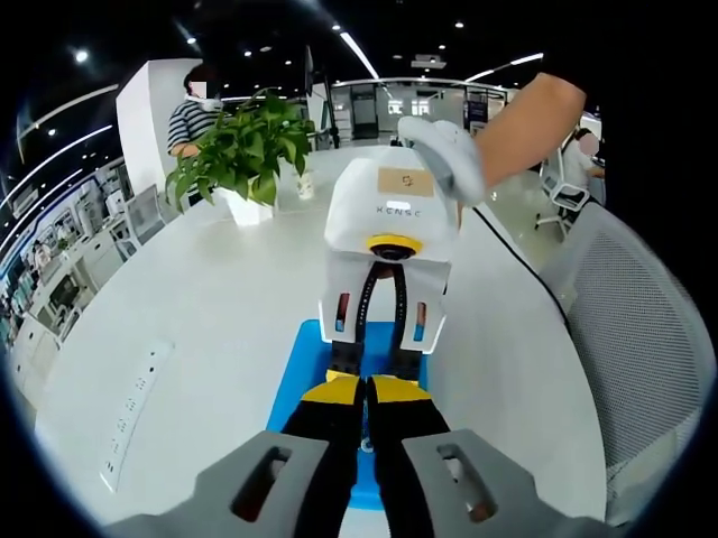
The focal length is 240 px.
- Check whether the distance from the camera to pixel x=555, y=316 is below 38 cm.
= Yes.
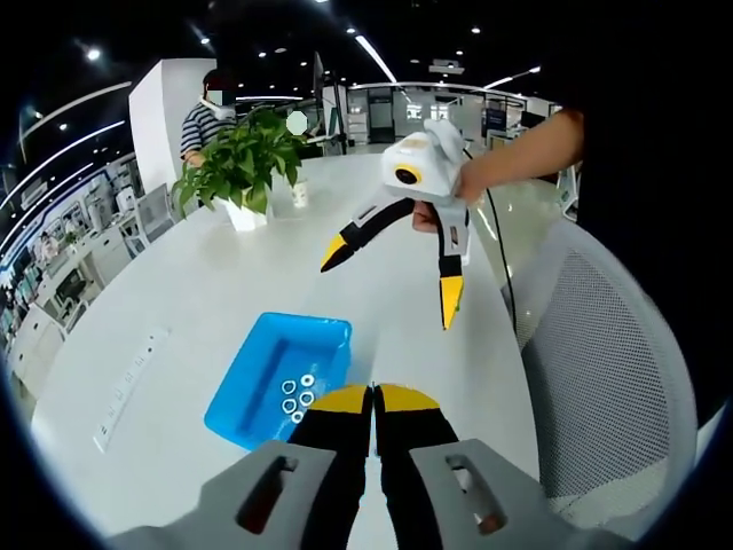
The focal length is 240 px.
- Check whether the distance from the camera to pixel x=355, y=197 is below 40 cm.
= No.
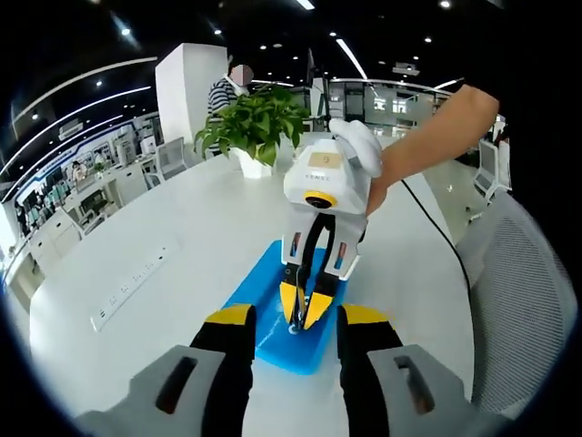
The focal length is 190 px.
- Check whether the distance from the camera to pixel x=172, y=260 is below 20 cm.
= No.
